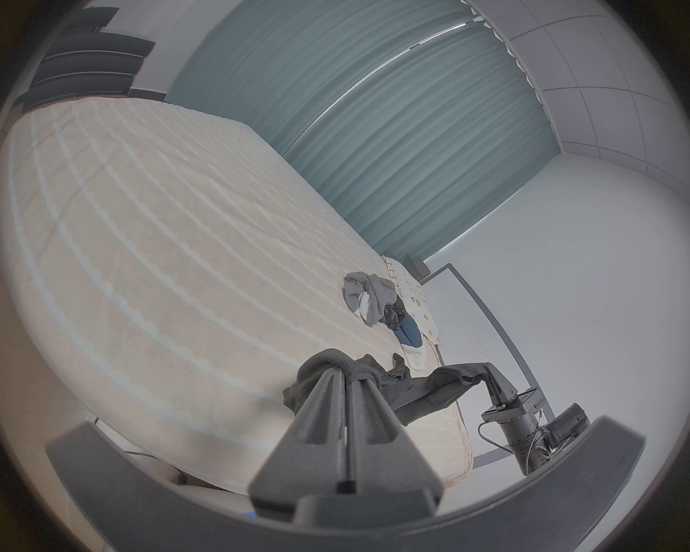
Q: The point at [313, 345] or the point at [454, 189], farther from camera?
A: point at [454, 189]
Q: For this image, is the point at [357, 207] less than 0.9 metres away from the camera?
A: no
Q: Which has the lower depth value, the point at [293, 131] or the point at [351, 267]?
A: point at [351, 267]
Q: how far away is the point at [359, 346] from the point at [351, 267]
[metres] Round it. Leave out the unit.
A: 0.41
Q: The point at [359, 346] — depth in metres? Round it. Leave out the unit.
A: 0.52
Q: How far off is the point at [451, 333] from whoever took this picture in metres? Round it. Leave out the unit.
A: 1.12
Q: Next, the distance between the point at [293, 131] and the point at [451, 333]. [metres] Round it. Leave out the unit.
A: 1.97
